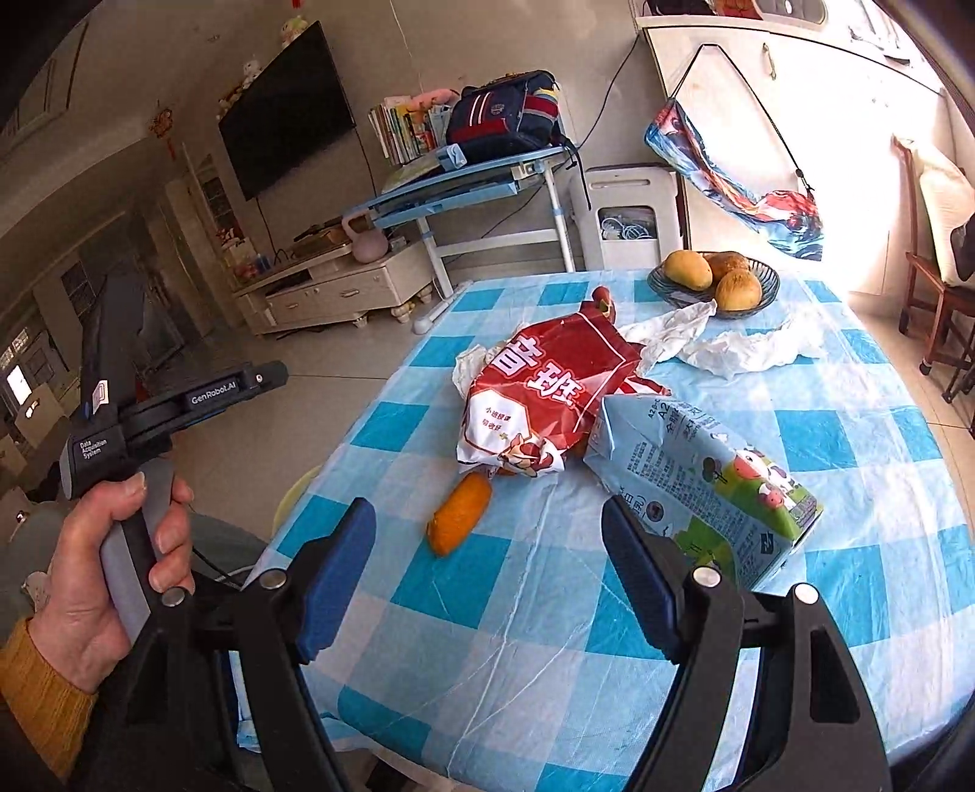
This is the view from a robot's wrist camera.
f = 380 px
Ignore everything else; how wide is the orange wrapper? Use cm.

2.2 centimetres

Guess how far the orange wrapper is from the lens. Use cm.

20.3 centimetres

